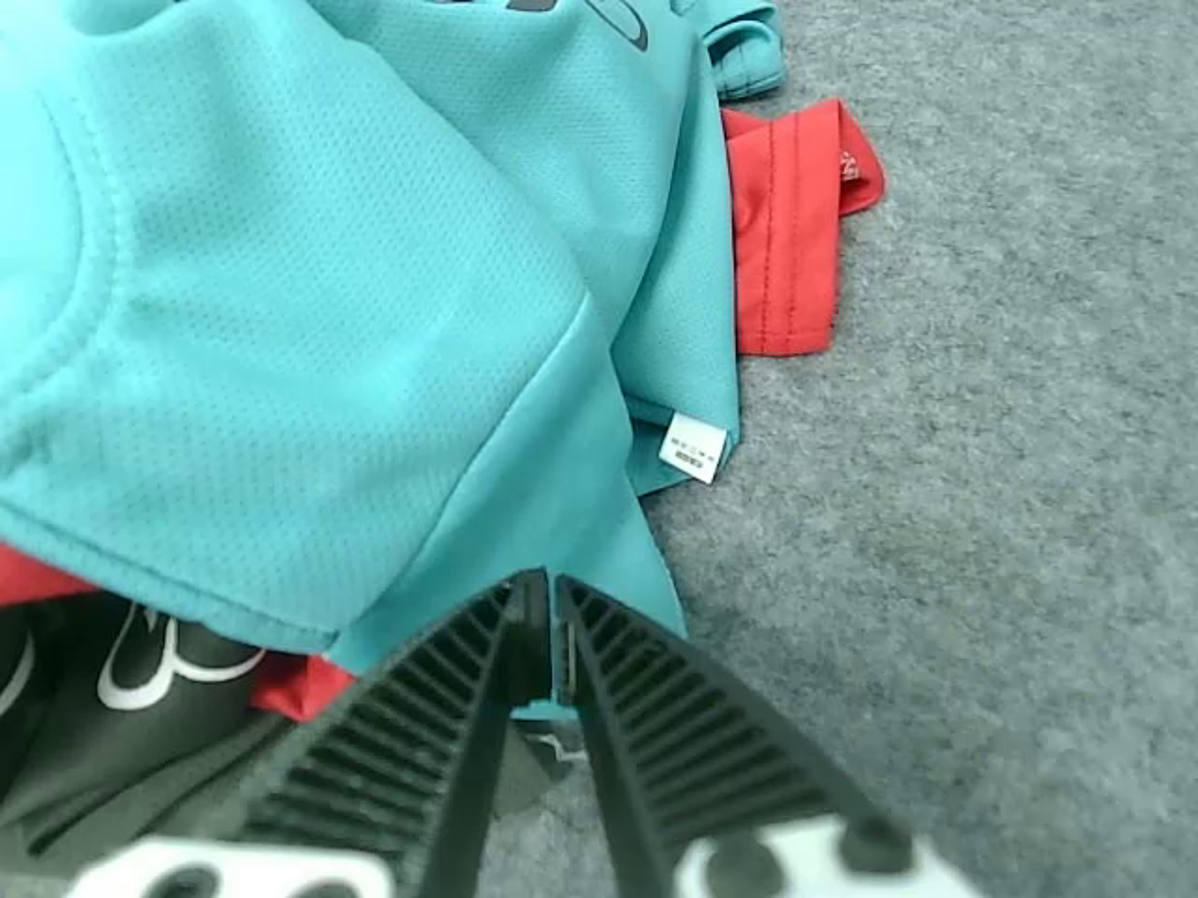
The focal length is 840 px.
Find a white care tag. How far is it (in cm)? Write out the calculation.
Pixel: (693, 449)
Edges: (665, 438), (720, 458)
Size in the image = √((720 - 665)² + (458 - 438)²) = 59 px
Physical size ≈ 1.4 cm
Distance from the camera = focal length × physical size / size in the image = 840 × 1.4 / 59 = 19.9 cm
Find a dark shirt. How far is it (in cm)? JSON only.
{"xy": [113, 704], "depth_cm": 13.9}
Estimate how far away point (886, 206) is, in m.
0.24
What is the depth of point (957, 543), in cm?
20.3
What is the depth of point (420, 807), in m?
0.08
